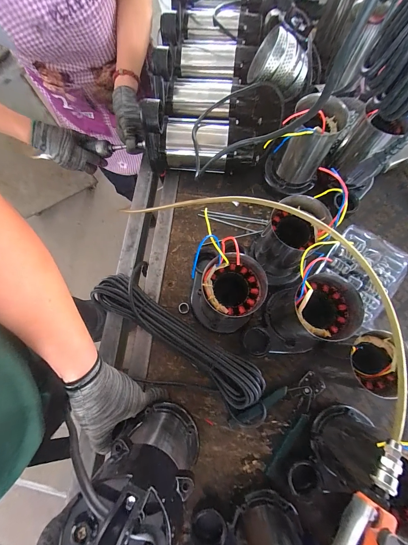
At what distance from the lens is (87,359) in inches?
12.73

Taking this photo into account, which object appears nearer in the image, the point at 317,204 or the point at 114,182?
the point at 317,204

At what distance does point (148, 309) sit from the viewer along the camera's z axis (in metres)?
0.459

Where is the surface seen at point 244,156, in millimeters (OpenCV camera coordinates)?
(86, -248, 522)

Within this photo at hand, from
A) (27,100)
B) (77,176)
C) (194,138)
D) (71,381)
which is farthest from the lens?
(77,176)

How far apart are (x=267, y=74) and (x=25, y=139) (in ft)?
1.833

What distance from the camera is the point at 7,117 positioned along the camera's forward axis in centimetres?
53.2

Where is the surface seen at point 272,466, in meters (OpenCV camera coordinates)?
(0.119, 0.336, 0.422)

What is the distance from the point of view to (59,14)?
0.437 meters

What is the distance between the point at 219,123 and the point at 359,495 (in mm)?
625

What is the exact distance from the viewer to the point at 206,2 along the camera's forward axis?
0.616m

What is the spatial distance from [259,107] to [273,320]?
48.0 cm

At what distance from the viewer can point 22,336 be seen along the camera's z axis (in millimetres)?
280

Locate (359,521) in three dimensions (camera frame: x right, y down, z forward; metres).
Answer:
(0.154, 0.245, 0.240)

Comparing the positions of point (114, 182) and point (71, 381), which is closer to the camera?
point (71, 381)

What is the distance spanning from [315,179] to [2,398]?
0.633 m

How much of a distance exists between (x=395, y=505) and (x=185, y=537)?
1.038 feet

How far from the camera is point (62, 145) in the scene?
55.3 centimetres

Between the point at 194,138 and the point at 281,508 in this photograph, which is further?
the point at 194,138

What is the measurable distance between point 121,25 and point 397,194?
73.4cm

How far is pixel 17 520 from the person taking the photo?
1063mm

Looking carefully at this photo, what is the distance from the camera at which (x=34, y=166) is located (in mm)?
1107

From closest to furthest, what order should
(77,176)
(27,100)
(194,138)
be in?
(194,138)
(27,100)
(77,176)
